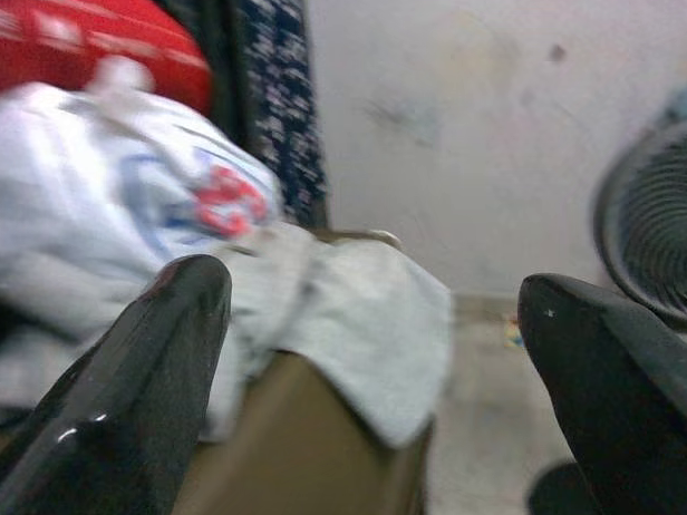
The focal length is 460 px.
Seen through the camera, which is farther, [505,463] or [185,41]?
[505,463]

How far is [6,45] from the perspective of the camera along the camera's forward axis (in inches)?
13.45

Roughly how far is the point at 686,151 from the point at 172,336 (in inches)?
26.13

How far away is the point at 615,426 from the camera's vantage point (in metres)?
0.068

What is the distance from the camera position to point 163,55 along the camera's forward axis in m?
0.469

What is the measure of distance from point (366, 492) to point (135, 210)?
0.269m

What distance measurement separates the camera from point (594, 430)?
74 millimetres

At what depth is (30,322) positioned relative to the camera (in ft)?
0.829

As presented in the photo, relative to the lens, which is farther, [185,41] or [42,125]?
[185,41]

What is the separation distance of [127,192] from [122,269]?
0.061m

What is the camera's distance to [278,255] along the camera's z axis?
0.334 meters

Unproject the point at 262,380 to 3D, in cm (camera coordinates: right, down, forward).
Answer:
(-4.9, 7.5, 27.3)

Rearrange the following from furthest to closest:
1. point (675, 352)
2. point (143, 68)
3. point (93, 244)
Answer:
point (143, 68) > point (93, 244) > point (675, 352)

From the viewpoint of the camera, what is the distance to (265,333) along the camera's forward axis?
26.6 centimetres

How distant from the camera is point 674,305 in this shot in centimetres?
58.8

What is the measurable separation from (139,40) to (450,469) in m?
1.024

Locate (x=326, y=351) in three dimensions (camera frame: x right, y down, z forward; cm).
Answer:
(-1.2, 6.6, 31.6)

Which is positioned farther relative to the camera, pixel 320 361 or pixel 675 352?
pixel 320 361

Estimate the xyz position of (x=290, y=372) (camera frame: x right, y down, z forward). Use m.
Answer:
(-0.034, 0.073, 0.287)

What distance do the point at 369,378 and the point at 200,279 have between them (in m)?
0.265

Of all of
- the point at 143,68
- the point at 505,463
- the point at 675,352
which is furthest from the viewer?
the point at 505,463

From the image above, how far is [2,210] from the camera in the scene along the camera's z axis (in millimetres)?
304

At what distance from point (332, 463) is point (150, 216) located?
226 millimetres
